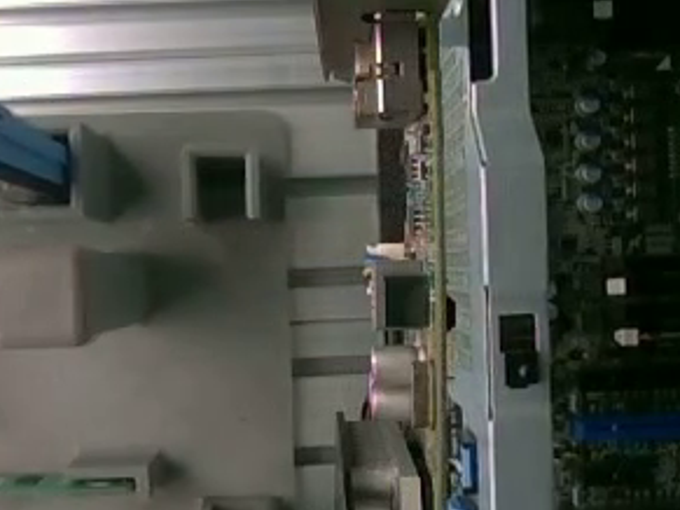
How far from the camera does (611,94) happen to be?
0.394m

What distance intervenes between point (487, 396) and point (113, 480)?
197 mm

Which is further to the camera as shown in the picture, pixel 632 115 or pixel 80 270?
pixel 632 115

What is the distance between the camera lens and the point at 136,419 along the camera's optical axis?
40.3 cm

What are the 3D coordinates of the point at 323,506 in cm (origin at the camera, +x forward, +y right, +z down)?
(40.8, -0.7, 11.3)

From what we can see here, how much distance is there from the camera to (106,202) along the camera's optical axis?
0.399m

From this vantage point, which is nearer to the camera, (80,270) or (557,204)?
(80,270)

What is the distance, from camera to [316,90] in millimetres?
414

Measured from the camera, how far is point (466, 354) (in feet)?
0.901

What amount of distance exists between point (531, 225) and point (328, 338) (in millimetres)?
183

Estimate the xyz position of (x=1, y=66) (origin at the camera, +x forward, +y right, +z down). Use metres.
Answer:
(0.410, -0.149, -0.083)

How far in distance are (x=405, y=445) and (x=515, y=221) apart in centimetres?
10.6

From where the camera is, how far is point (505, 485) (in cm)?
24.2

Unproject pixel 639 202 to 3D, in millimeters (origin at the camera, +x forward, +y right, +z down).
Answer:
(394, 128, -22)

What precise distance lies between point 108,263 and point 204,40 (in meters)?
0.139

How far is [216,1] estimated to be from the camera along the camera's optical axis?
41.2 centimetres

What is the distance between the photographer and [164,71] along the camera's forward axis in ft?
1.349

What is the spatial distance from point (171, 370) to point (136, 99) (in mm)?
121

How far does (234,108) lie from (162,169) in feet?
0.137

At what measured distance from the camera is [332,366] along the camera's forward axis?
411 mm
